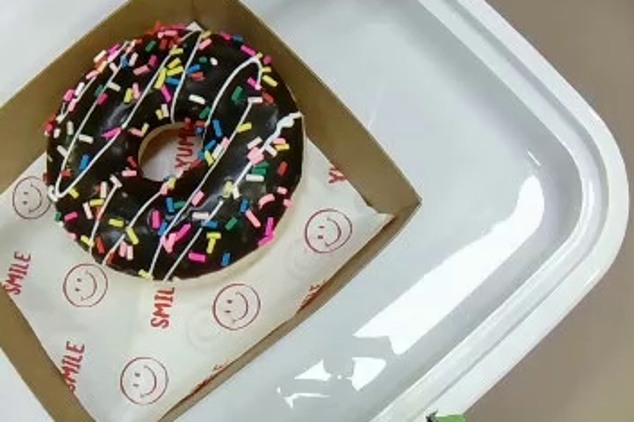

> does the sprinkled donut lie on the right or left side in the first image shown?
Left.
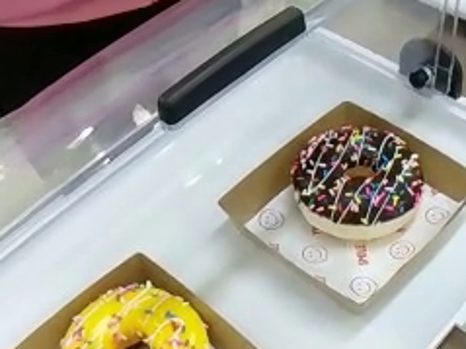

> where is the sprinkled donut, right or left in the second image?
Right.
